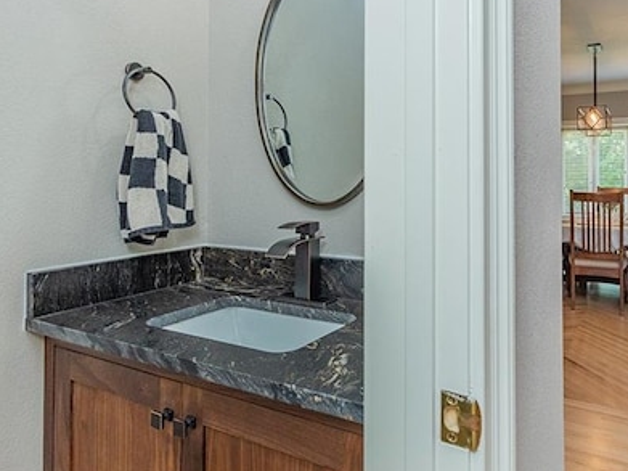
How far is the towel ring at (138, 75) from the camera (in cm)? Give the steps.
Edges: (121, 90), (175, 90)
Real size ~ 15.9 cm
Apparent size = 175 - 121 = 54 px
Focal length ~ 510 px
Depth = focal length * real size / apparent size = 510 * 15.9 / 54 = 150.2 cm
